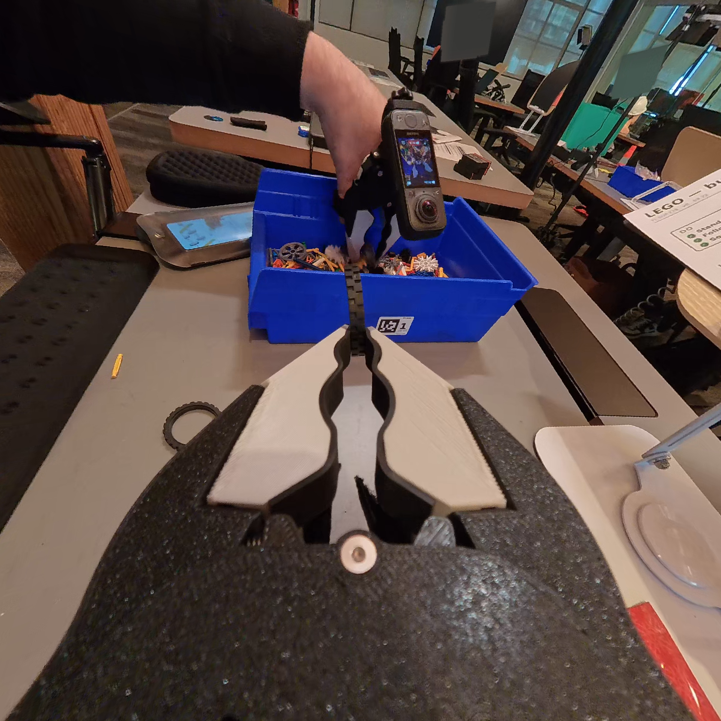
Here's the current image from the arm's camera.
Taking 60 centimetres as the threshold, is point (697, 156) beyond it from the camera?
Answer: yep
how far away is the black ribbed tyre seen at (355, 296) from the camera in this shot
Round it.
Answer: 14 centimetres
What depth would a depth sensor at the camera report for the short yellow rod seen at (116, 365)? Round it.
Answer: 27 centimetres
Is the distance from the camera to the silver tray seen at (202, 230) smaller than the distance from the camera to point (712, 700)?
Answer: nope
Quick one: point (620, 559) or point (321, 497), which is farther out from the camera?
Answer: point (620, 559)
